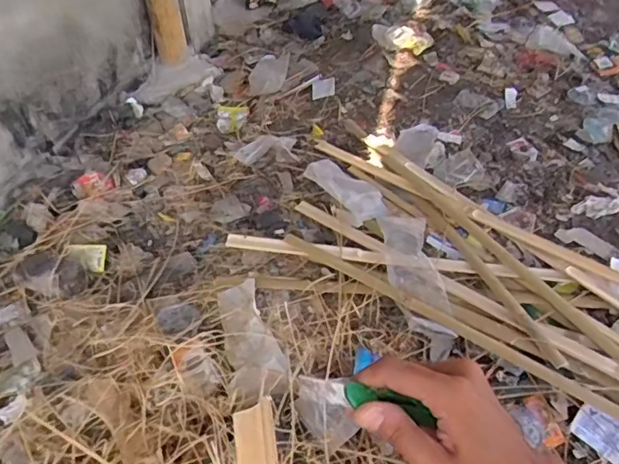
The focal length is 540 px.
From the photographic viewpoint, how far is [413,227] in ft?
3.783

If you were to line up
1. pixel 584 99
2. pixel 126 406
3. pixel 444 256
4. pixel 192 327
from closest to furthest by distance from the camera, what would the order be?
pixel 126 406, pixel 192 327, pixel 444 256, pixel 584 99

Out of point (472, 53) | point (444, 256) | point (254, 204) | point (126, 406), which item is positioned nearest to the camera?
point (126, 406)

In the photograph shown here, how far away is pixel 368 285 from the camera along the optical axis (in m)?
1.086

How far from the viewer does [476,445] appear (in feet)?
1.068

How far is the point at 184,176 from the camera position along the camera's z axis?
1434 mm

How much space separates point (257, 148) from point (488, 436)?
1217mm

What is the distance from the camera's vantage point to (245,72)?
174.0 centimetres

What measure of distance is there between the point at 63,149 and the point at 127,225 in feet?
0.964

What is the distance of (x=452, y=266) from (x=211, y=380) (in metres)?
0.550

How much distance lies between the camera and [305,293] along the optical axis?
3.656ft

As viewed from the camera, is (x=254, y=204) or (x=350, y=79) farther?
(x=350, y=79)

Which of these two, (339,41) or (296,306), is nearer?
(296,306)

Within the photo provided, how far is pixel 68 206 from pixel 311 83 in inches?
30.67

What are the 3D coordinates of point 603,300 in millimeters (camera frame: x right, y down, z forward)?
(591, 138, 1045)

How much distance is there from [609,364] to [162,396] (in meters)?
0.783

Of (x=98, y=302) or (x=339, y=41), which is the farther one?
(x=339, y=41)

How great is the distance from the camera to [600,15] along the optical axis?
5.764ft

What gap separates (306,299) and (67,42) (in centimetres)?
89.1

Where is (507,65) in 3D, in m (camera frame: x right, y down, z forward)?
(0.605, -0.509, 1.607)

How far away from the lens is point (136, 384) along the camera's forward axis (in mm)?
918

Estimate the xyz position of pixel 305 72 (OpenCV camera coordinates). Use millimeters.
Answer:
(-13, -503, 1709)

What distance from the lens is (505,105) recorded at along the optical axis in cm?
149.2
